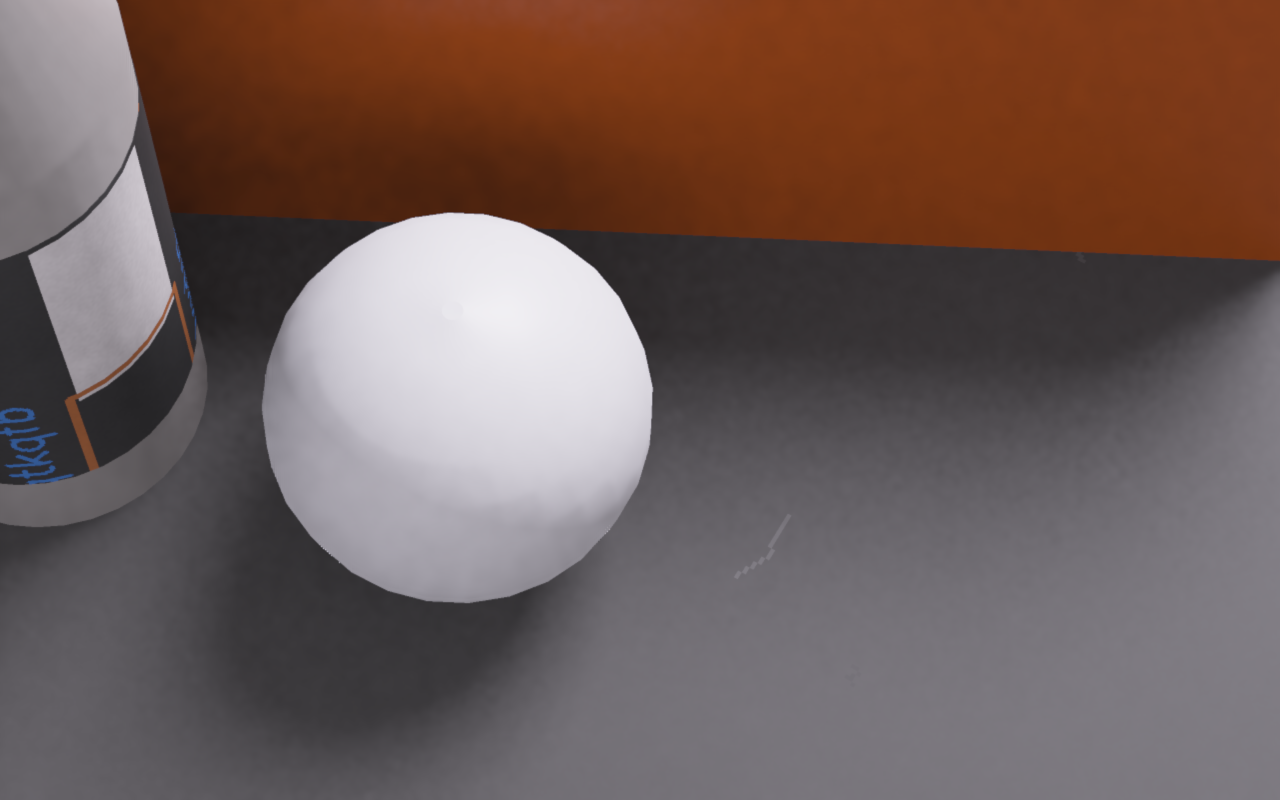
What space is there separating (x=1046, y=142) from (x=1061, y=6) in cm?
3.5

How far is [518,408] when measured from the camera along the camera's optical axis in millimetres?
334

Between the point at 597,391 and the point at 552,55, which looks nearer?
the point at 597,391

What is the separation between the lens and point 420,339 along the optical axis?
13.13 inches

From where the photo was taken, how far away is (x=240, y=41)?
36.5 cm

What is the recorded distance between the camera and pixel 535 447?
13.19 inches

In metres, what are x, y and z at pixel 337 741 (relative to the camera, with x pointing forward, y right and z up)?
(0.365, -0.045, -0.051)

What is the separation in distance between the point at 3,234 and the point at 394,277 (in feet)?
0.182

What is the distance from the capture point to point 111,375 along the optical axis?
1.150 ft

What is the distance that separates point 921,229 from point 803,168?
2.7 centimetres

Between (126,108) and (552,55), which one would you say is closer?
(126,108)

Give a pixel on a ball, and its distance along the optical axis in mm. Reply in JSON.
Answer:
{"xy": [457, 408], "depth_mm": 332}

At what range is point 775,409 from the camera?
1.293 feet

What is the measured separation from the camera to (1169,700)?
14.69 inches

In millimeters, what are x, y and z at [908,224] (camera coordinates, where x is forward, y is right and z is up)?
(404, 44, 29)

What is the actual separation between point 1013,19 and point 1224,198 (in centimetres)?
6.1

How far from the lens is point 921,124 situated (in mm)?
379

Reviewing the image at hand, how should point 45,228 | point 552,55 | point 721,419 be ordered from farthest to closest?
point 721,419 > point 552,55 > point 45,228
